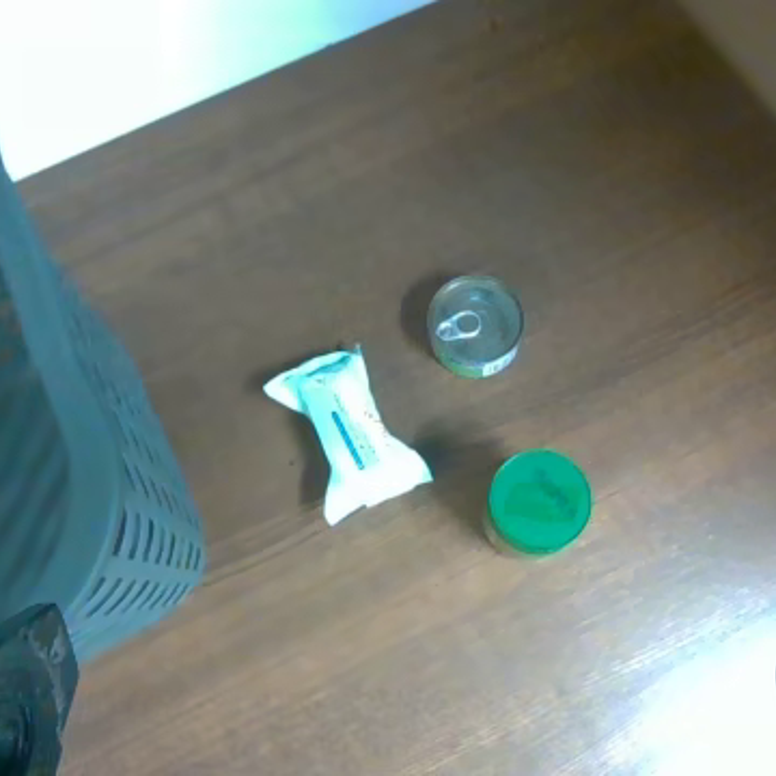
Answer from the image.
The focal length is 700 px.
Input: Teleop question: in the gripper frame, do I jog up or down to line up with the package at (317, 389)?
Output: For pointing at the package at (317, 389), the required vertical shift in the gripper's own frame is down.
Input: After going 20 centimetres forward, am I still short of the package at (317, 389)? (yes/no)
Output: Yes.
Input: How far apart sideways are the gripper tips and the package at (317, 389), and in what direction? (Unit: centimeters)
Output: 8.6 centimetres left to line up with the package at (317, 389).
